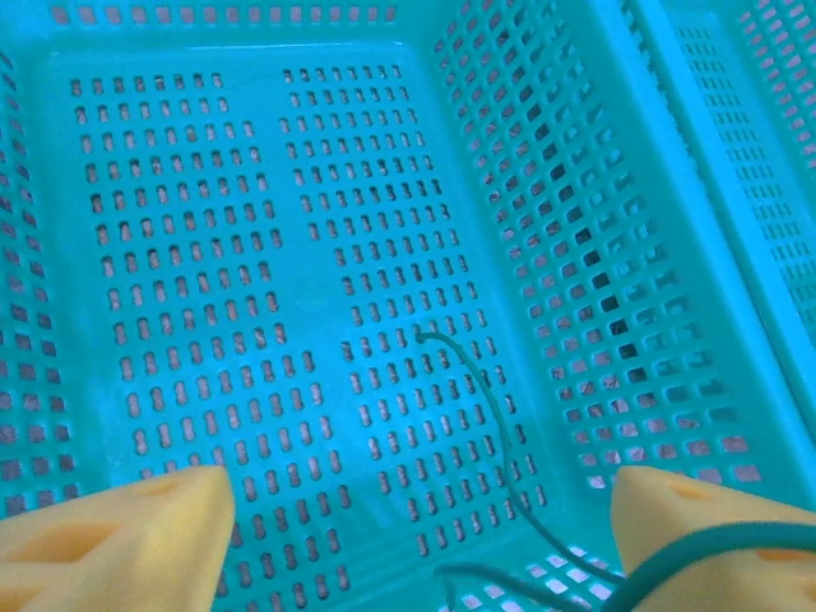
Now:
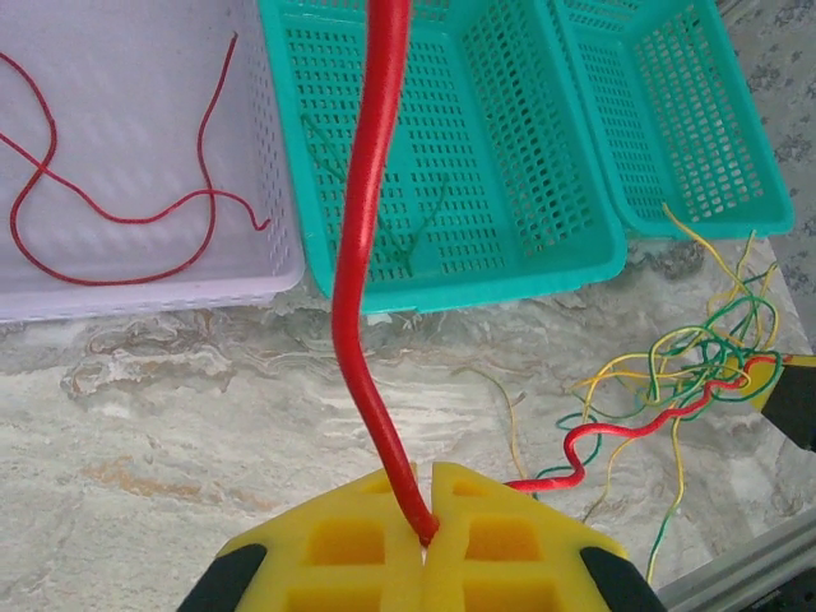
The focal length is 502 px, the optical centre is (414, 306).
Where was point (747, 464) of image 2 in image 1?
out of view
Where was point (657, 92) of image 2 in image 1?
[790, 92]
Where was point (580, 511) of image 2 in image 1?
out of view
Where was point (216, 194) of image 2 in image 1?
out of view
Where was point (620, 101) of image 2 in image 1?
[724, 116]
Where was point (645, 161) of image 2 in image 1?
[781, 218]
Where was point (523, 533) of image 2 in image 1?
on the gripper
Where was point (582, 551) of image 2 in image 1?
on the gripper
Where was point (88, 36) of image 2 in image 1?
out of view
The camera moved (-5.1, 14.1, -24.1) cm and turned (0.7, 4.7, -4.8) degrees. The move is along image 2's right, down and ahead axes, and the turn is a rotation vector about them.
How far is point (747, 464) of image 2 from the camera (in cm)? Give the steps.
In image 1: out of view, so can't triangulate
Depth by eye ≈ 54.3 cm
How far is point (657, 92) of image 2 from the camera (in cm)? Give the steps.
In image 1: (790, 92)
Lens distortion: small
Corrected for the turn = (790, 92) rotated by (-0.7, -4.7, 4.8) degrees = (743, 139)
Shift in x = 743 - 657 = 86 px
Pixels from centre = 743 - 414 = 329 px
Depth = (focal length · move right - pixels from centre · move ahead) / shift = (502 · (-5.1) - 329 · (-24.1)) / 86 = (-2560.2 - (-7928.9)) / 86 = 5368.7 / 86 = 62.4 cm
